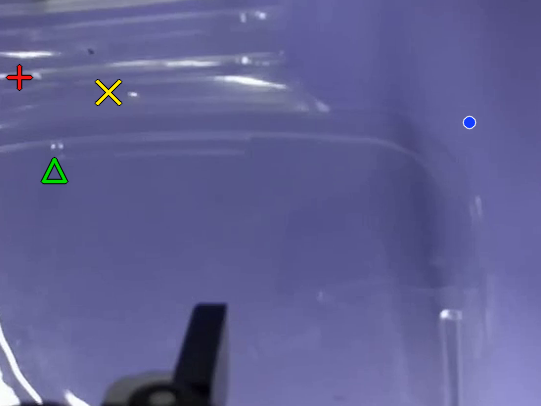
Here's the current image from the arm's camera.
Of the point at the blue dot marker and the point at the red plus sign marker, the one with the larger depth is the point at the red plus sign marker.
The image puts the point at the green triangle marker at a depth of 25 cm.
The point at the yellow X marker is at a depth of 24 cm.
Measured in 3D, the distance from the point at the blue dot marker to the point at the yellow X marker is 12 cm.
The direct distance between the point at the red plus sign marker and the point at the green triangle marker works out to 3 cm.
